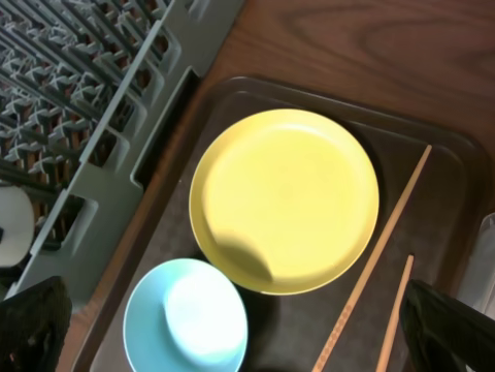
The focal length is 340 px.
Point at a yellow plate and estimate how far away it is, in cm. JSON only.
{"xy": [283, 203], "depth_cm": 34.2}
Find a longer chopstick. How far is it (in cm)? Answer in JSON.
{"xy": [386, 233], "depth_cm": 30.8}
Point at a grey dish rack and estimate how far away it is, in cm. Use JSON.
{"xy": [54, 81], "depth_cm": 46.5}
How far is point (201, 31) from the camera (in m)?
0.384
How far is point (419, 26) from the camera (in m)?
0.356
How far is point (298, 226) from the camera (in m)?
0.332
